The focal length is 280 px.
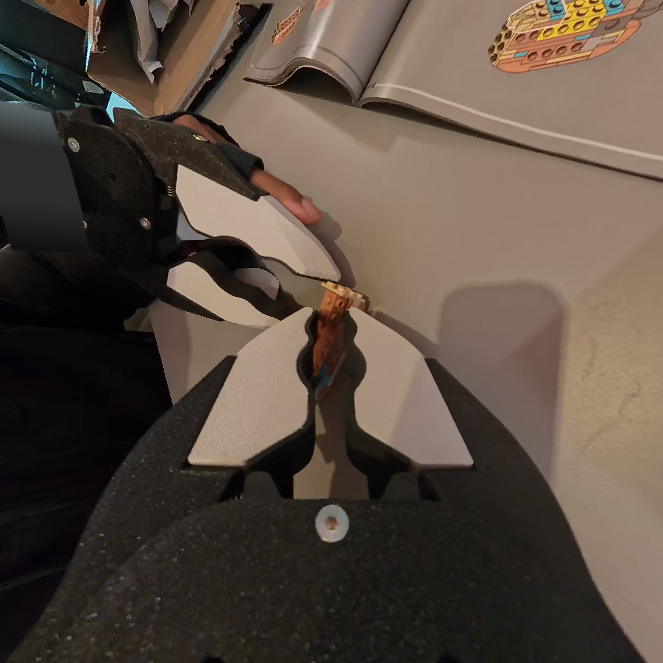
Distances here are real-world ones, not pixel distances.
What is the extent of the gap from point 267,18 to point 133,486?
375mm

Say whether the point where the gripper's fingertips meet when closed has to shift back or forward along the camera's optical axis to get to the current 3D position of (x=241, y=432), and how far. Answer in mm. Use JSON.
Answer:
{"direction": "back", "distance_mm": 75}

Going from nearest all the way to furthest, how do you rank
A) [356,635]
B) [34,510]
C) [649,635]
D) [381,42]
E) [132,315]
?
[356,635]
[649,635]
[381,42]
[34,510]
[132,315]

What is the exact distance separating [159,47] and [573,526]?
2.162ft

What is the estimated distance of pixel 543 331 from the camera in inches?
4.65

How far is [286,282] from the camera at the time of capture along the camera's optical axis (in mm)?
213

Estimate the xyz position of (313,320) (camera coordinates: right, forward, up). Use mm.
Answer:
(-8, 120, 5)

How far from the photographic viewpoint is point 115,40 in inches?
14.20

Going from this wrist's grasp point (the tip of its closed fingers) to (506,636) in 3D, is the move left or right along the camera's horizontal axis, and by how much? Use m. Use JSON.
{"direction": "right", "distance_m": 0.025}

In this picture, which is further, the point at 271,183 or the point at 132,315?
the point at 132,315

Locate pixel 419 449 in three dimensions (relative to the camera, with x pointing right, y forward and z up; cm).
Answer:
(2.1, 6.7, -2.8)

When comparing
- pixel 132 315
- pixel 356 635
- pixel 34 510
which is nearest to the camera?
pixel 356 635

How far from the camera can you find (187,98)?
0.30 m

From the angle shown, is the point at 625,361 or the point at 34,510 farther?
the point at 34,510

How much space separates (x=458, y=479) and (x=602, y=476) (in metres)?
0.09

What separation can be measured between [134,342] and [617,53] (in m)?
0.42

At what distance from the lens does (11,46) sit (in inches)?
51.97

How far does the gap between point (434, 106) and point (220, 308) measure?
0.528 feet

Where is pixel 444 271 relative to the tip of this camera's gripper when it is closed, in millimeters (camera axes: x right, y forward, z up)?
(59, 0, 21)

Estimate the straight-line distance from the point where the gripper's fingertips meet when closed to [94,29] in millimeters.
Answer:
455

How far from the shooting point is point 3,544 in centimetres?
18.3

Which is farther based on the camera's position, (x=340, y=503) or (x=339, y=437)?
(x=339, y=437)

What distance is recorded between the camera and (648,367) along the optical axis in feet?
0.33

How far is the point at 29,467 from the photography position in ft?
0.69

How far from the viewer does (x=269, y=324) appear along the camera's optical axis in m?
0.17

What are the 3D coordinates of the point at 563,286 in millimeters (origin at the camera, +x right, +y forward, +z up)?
(96, 115, 19)

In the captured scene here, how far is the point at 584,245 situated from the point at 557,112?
0.195 ft
